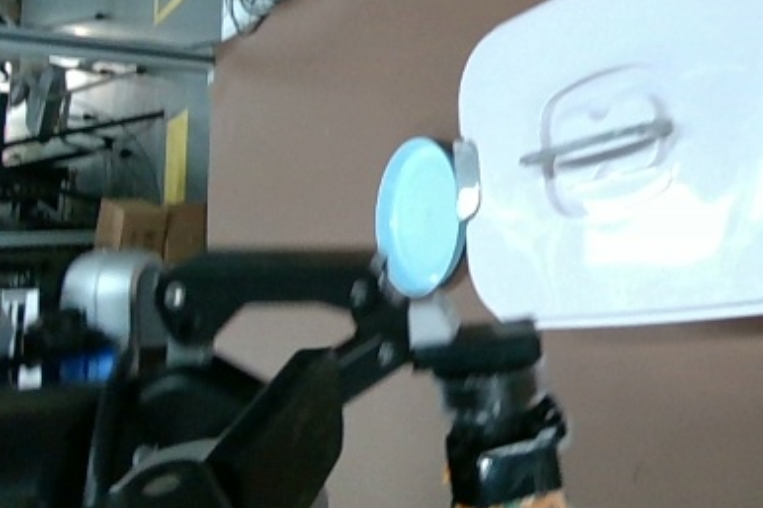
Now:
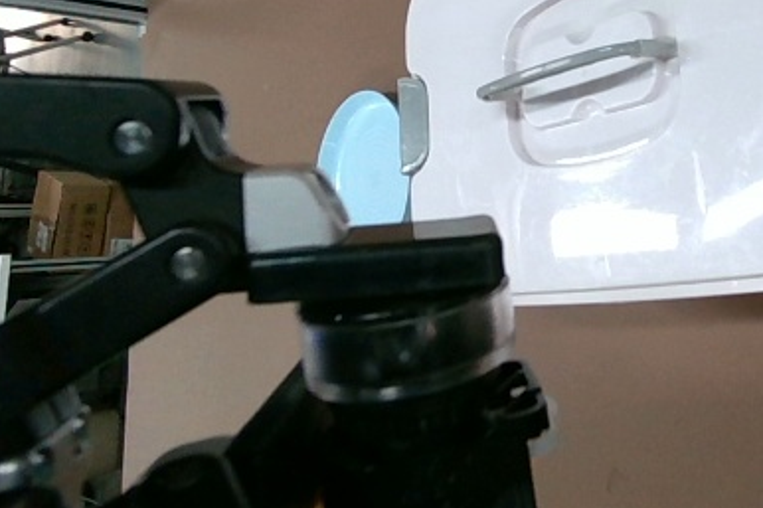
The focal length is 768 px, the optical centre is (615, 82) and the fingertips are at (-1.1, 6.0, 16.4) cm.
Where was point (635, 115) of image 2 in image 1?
[642, 178]
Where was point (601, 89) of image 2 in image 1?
[617, 157]
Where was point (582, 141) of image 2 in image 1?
[602, 198]
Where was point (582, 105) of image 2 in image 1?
[602, 169]
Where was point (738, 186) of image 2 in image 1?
[720, 235]
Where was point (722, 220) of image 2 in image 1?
[708, 261]
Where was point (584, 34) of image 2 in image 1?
[602, 112]
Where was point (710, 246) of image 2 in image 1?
[700, 281]
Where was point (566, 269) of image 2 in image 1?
[592, 299]
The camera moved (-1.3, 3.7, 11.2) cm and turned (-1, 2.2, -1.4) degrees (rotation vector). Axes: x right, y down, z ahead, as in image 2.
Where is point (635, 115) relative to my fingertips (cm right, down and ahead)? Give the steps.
Same point in image 1: (642, 178)
Lens distortion: small
With the camera's turn undone = (642, 178) rotated by (1, -2.2, 1.4) degrees = (610, 165)
Parallax in y = 165 - 115 = 50 px
Pixels from centre = 165 - 82 = 83 px
Depth = (focal length * move down - pixels from centre * move ahead) / parallax = (768 * 3.7 - 83 * 11.2) / 50 = (2841.6 - 929.6) / 50 = 1912 / 50 = 38.2 cm
Right of the camera = (x - centre x) * depth / focal length = (635 - 615) * 38.2 / 768 = 1.0 cm
Down from the camera = (y - centre y) * depth / focal length = (115 - 82) * 38.2 / 768 = 1.6 cm
From the fingertips = (right, down, depth) - fingertips = (1.0, 1.6, 38.2) - (-1.1, 6.0, 16.4) = (2.1, -4.4, 21.8) cm
Between the fingers? no
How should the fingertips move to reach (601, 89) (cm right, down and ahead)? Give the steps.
Same point in image 1: (617, 157)
Lens distortion: small
With the camera's turn undone = (617, 157) rotated by (1, -2.2, 1.4) degrees = (586, 143)
Parallax in y = 143 - 89 = 54 px
Pixels from centre = 143 - 82 = 61 px
Depth = (focal length * move down - pixels from centre * move ahead) / parallax = (768 * 3.7 - 61 * 11.2) / 54 = (2841.6 - 683.2) / 54 = 2158.4 / 54 = 40.0 cm
Right of the camera = (x - centre x) * depth / focal length = (601 - 615) * 40.0 / 768 = -0.7 cm
Down from the camera = (y - centre y) * depth / focal length = (89 - 82) * 40.0 / 768 = 0.4 cm
From the fingertips = (right, down, depth) - fingertips = (-0.7, 0.4, 40.0) - (-1.1, 6.0, 16.4) = (0.4, -5.6, 23.6) cm
Between the fingers? no
